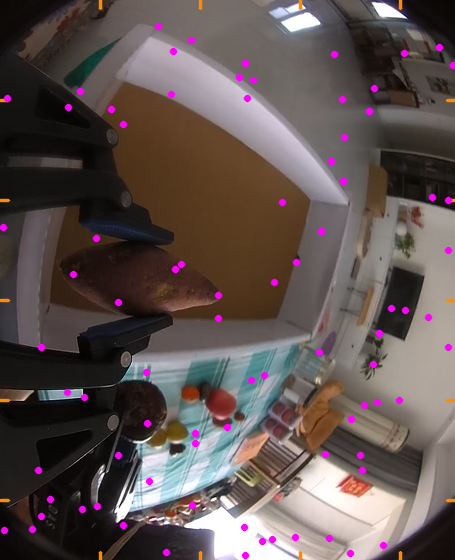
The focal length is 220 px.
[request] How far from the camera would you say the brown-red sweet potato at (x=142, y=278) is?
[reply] Close to 9.8 centimetres.
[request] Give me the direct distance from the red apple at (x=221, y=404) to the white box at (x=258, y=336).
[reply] Roughly 17.7 centimetres.
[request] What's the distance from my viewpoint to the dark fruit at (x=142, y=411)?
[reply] Approximately 11.0 centimetres.
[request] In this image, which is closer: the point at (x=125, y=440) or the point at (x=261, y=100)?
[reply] The point at (x=125, y=440) sits closer.
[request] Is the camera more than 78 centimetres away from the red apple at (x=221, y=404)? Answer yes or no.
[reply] No.
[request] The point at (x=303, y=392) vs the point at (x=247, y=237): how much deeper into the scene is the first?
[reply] 24.9 centimetres more distance.
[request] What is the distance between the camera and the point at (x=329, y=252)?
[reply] I'd say 40.7 centimetres.
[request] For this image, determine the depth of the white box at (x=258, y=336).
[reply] I'd estimate 33.6 centimetres.
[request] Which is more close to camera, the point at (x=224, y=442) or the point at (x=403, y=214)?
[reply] Closer: the point at (x=224, y=442)
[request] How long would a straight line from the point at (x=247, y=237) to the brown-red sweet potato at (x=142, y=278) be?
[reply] Looks like 27.8 centimetres.
